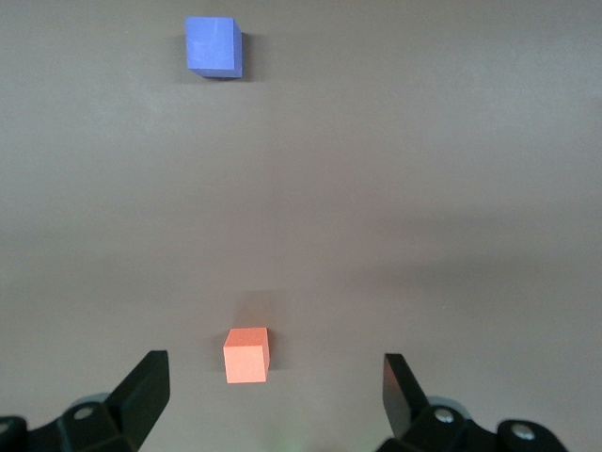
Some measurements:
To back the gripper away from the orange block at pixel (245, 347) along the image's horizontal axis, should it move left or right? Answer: right
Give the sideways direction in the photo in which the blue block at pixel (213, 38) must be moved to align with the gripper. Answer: right
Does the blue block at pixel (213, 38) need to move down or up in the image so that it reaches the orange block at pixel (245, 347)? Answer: down
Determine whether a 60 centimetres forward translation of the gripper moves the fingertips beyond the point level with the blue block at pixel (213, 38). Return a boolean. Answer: true
